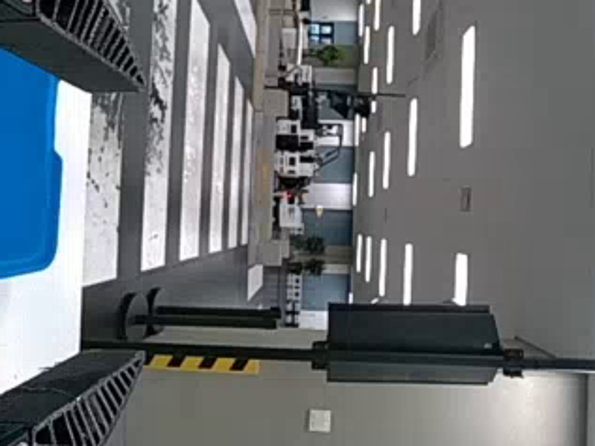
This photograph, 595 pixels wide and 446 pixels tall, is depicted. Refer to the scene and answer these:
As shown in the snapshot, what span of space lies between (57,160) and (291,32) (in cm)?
719.0

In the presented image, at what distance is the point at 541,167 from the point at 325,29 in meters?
7.384

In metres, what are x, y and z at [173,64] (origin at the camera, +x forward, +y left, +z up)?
(2.878, 0.879, 1.129)

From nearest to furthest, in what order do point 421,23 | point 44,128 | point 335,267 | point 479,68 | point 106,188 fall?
point 44,128 → point 106,188 → point 479,68 → point 421,23 → point 335,267

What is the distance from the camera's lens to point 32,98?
1.194 ft

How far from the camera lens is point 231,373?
232.0 cm

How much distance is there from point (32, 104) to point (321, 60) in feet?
30.515

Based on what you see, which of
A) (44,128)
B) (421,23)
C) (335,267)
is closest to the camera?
(44,128)

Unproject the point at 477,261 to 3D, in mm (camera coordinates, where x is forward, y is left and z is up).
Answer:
(3719, -1661, -355)

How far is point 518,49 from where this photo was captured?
3.102 m

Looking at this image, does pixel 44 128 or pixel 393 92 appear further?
pixel 393 92

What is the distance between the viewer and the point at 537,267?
2.753 meters

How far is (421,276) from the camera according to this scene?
533.6 centimetres

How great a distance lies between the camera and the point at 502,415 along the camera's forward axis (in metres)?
2.229

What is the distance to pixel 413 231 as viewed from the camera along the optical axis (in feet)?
18.970

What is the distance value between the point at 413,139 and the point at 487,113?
2.301m

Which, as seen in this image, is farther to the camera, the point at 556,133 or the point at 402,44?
the point at 402,44

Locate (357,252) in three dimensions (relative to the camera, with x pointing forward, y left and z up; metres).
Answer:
(8.788, -1.300, -0.629)

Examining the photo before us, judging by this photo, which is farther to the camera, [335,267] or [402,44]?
[335,267]

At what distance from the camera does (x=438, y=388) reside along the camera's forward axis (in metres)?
2.253

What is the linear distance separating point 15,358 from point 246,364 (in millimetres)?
1990

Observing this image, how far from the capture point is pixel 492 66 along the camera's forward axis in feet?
11.643

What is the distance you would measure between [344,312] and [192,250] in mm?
2031
